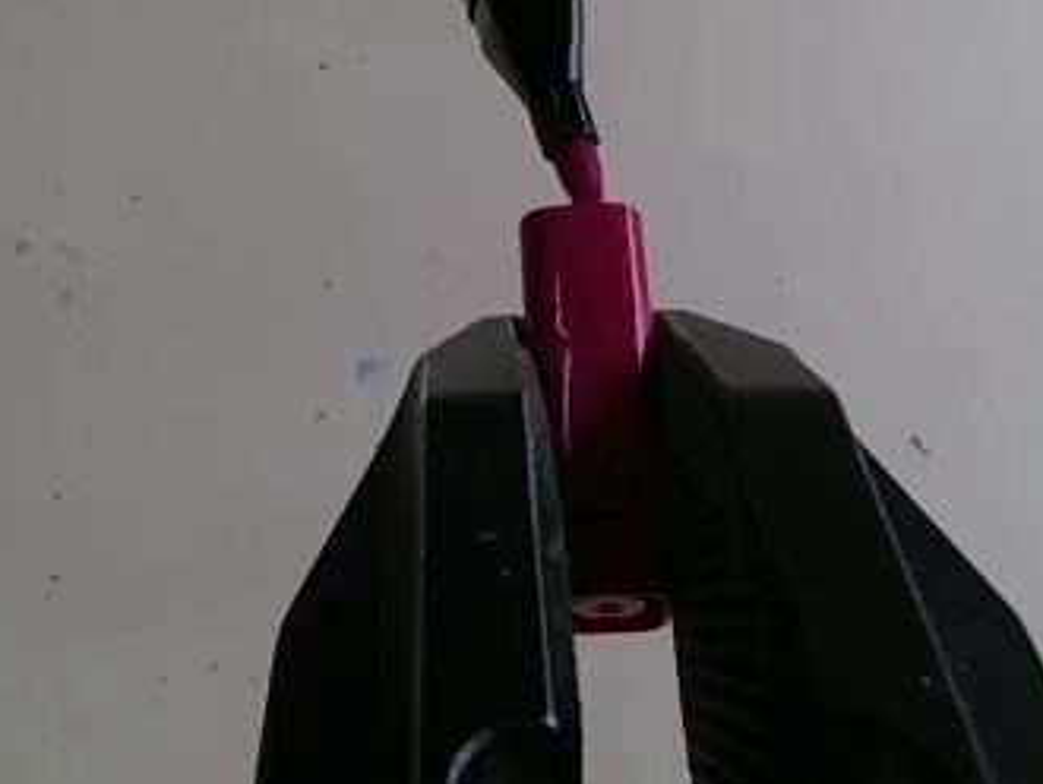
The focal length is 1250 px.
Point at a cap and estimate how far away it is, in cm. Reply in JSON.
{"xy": [592, 346], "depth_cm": 9.5}
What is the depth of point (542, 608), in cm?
6.4
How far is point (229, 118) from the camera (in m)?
0.208
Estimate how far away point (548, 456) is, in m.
0.079
